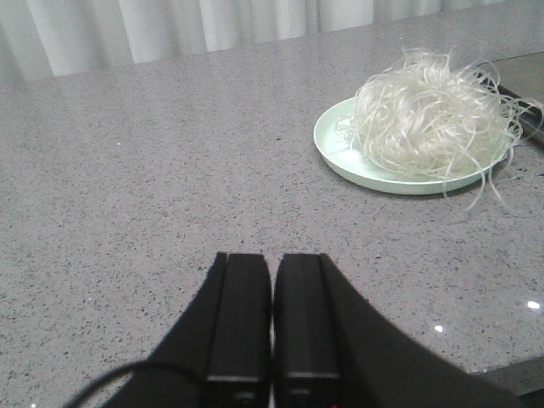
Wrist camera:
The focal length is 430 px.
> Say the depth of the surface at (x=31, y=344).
11.9 inches, roughly.
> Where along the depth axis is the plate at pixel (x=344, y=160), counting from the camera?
The plate at pixel (x=344, y=160) sits about 16.9 inches away.
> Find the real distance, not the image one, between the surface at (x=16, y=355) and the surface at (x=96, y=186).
I get 7.7 inches.
